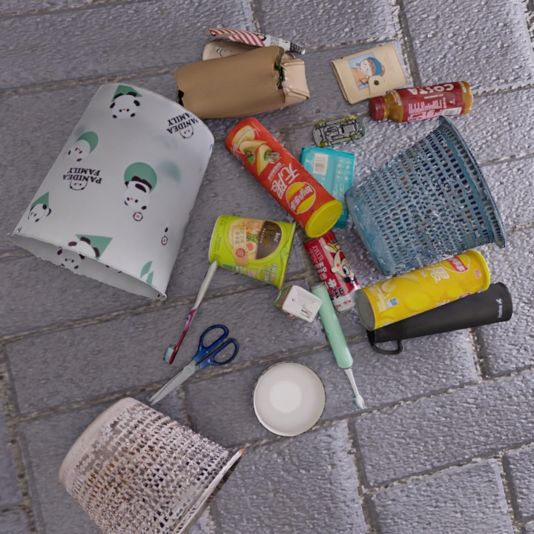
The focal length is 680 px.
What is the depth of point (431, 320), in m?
1.115
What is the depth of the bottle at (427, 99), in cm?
116.8
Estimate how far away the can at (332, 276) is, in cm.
111.9
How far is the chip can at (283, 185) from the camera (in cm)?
106.7
